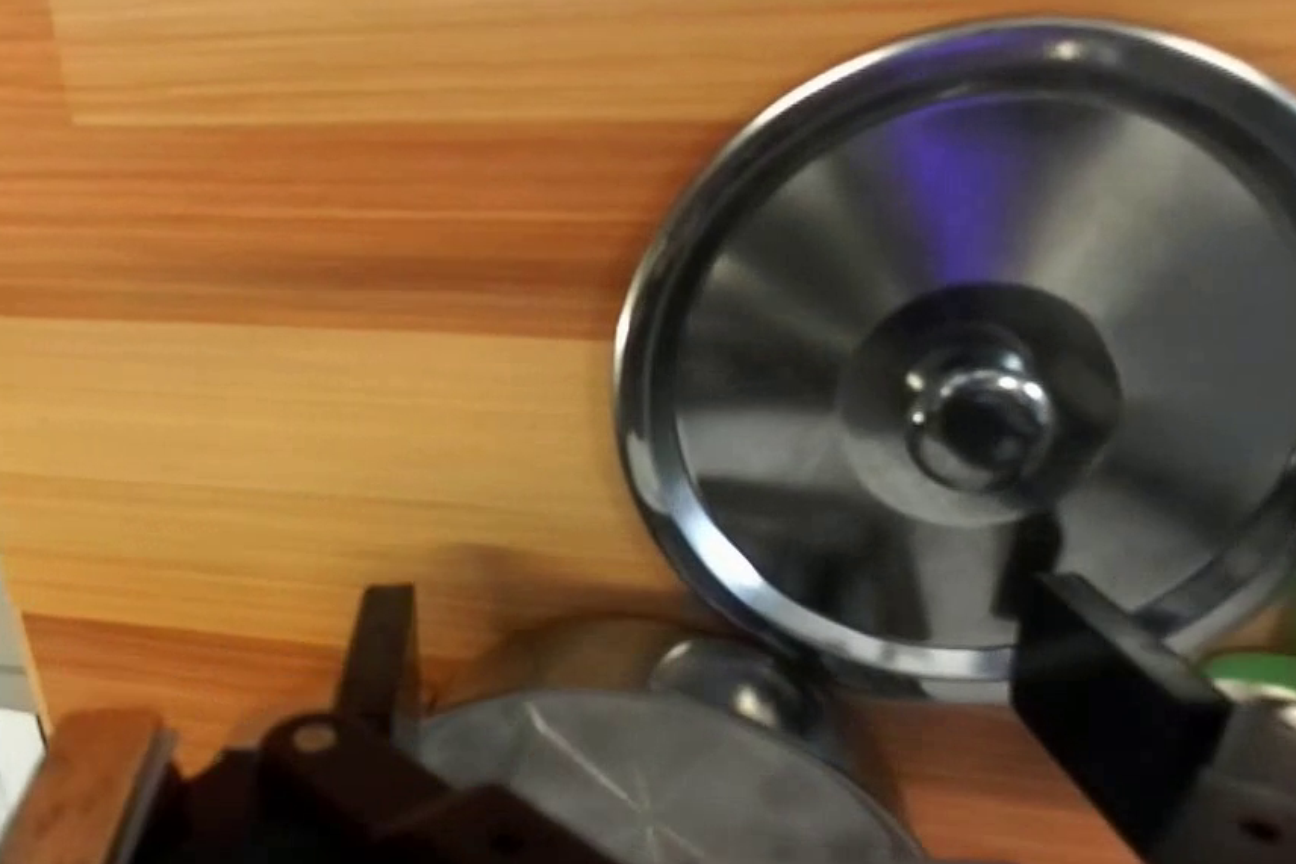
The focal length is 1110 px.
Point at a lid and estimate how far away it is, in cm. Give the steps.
Position in the image: (1015, 332)
Edges: (1012, 21), (1012, 642)
Size in pixels = 642 − 21 = 621 px
True size ≈ 8.7 cm
Distance = focal length × true size / size in pixels = 1110 × 8.7 / 621 = 15.6 cm
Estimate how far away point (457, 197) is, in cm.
16.0
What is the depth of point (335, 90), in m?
0.157
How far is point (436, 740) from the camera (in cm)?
16.2
